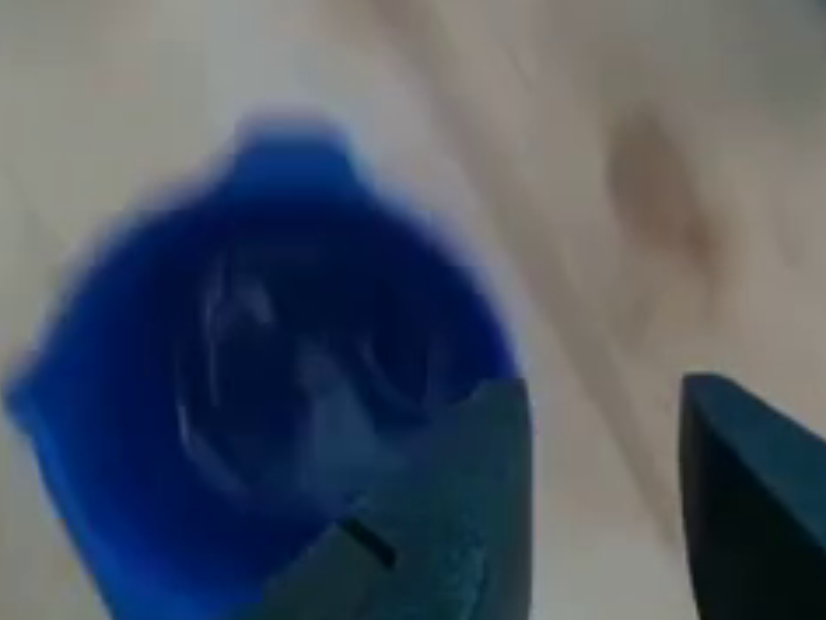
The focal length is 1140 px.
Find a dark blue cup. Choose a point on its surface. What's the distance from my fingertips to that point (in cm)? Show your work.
Where the fingertips would meet: at (620, 421), depth ≈ 10.9 cm
Dark blue cup: at (271, 331), depth ≈ 20.5 cm
Ahead = object depth - fingertip depth = 20.5 - 10.9 = 9.6 cm
Right of the fingertips ≈ -5.4 cm
Down from the fingertips ≈ 0.0 cm
Straight-line distance = √(ahead² + right² + down²) = √(9.6² + (-5.4)² + 0.0²) = 11.0 cm
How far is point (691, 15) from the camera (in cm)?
22.4
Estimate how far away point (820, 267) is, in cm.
22.5
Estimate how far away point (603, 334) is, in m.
0.224
